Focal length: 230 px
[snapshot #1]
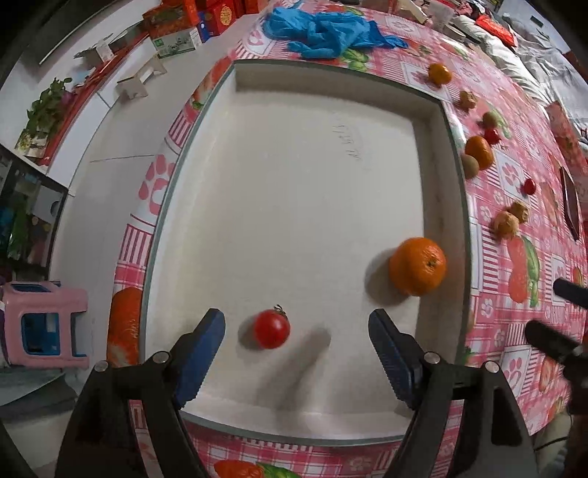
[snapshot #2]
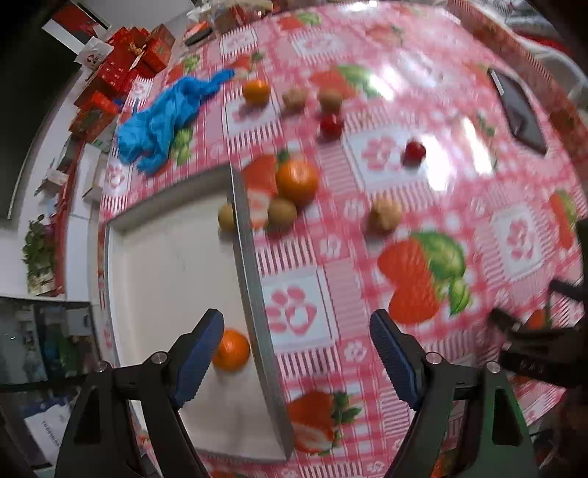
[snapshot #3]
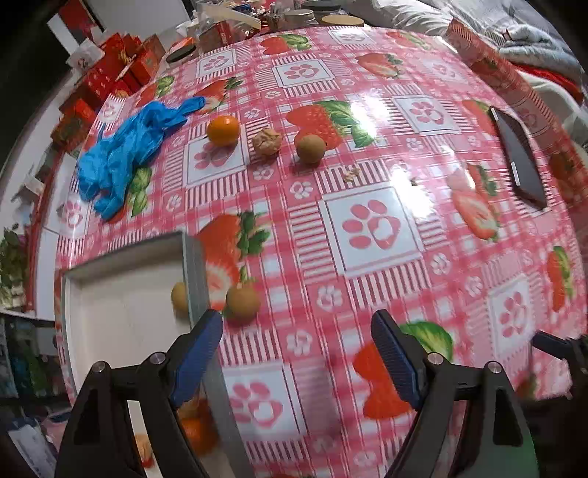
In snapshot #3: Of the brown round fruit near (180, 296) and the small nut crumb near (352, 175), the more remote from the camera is the small nut crumb.
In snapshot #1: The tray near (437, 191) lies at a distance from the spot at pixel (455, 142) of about 5.1 cm.
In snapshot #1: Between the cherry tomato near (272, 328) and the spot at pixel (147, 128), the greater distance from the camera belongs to the spot at pixel (147, 128).
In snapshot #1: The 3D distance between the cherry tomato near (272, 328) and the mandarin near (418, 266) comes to 9.7 cm.
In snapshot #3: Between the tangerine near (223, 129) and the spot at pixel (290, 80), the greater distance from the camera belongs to the spot at pixel (290, 80).
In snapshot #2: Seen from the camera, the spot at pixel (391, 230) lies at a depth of 19.1 cm.
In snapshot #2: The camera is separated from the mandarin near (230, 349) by 17.3 cm.
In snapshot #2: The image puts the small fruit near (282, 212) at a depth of 19.4 cm.
